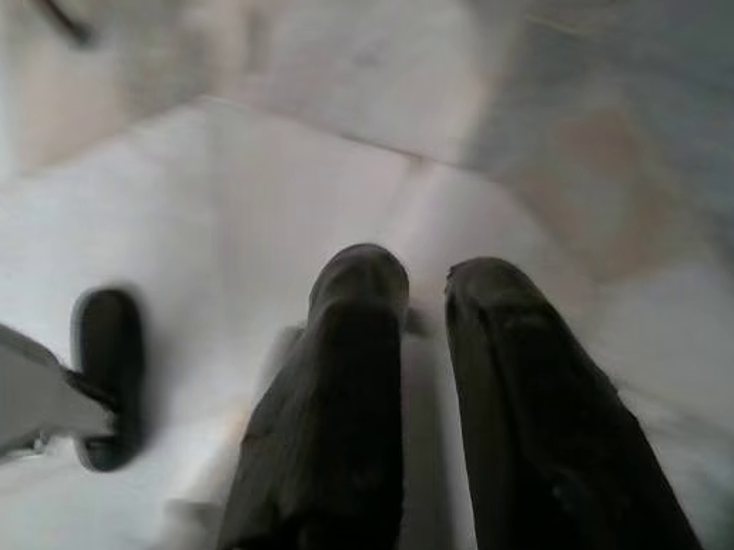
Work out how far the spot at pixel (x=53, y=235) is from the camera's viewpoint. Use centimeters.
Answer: ~63.6cm
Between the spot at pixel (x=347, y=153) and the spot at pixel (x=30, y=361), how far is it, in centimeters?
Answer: ~34.9cm
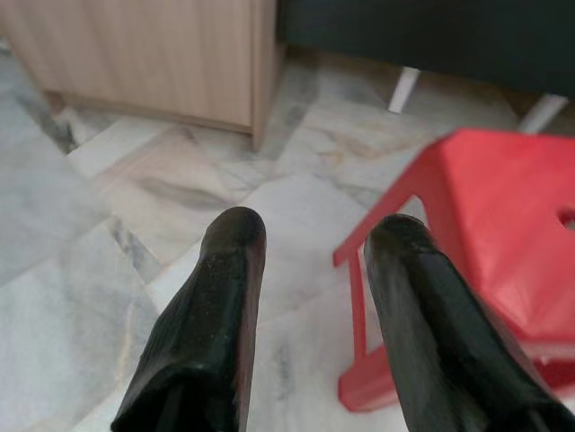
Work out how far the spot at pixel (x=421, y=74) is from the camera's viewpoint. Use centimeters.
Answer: ~117.6cm
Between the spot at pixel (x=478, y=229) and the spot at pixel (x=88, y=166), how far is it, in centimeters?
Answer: ~85.7cm
